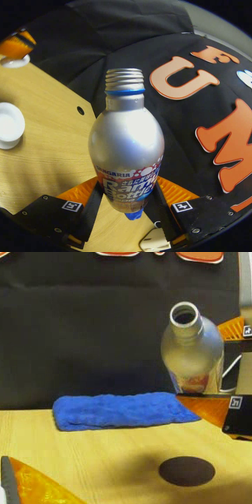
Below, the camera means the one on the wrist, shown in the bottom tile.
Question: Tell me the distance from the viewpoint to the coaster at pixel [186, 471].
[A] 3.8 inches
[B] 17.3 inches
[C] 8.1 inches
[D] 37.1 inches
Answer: B

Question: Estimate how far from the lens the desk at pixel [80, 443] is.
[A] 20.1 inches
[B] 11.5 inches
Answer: A

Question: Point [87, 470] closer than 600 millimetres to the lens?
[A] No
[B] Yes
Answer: B

